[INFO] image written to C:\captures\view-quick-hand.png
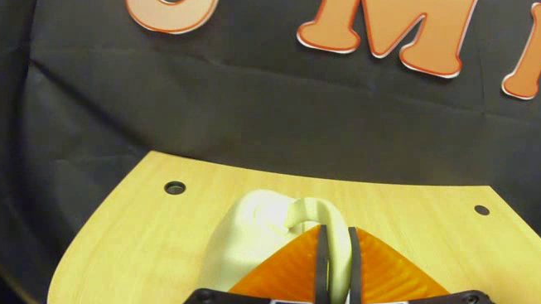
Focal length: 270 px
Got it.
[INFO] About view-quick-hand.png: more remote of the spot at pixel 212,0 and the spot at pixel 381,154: The spot at pixel 381,154.
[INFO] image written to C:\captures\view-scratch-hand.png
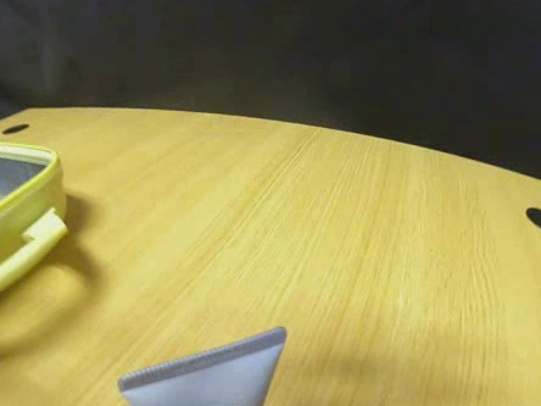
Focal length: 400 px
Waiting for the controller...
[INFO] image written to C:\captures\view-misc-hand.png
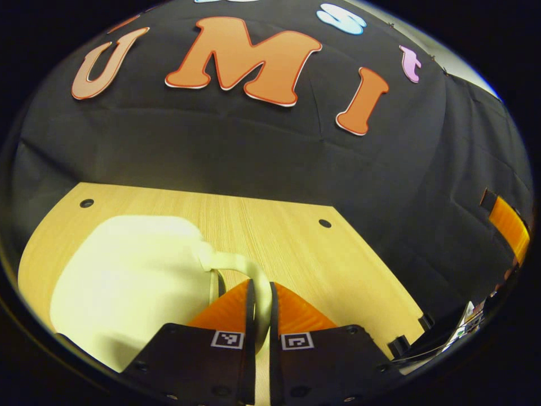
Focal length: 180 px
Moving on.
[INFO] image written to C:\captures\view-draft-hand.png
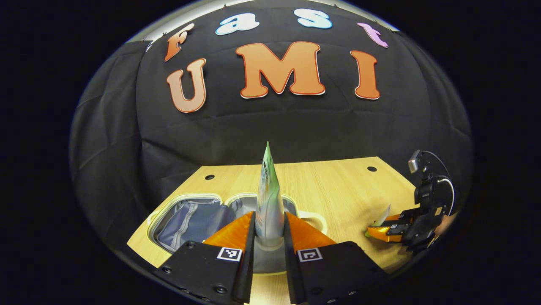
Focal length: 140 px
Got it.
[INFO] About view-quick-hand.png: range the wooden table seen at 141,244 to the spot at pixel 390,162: 26.2 inches.
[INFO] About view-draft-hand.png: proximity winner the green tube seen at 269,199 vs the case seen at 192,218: The green tube.
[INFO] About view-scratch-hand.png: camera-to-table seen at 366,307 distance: 9.9 inches.
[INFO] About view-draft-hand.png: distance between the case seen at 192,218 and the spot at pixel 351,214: 21.2 inches.
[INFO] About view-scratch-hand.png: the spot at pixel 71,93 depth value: 25.7 inches.
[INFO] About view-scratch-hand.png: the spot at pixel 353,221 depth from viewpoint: 13.5 inches.
